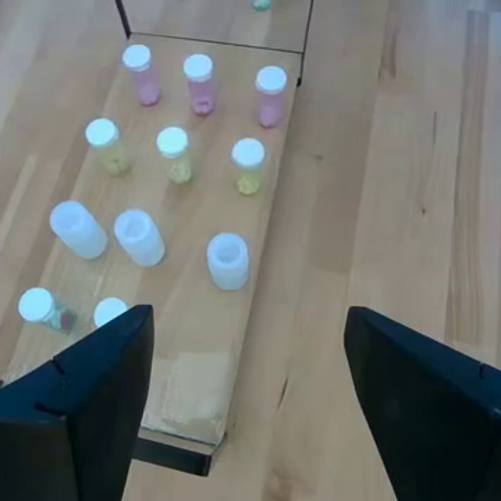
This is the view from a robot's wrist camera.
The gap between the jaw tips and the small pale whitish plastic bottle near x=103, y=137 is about 33cm.
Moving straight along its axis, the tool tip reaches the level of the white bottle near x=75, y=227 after 26cm.
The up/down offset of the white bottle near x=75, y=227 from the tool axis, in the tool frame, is 5cm down.
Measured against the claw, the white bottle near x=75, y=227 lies left.
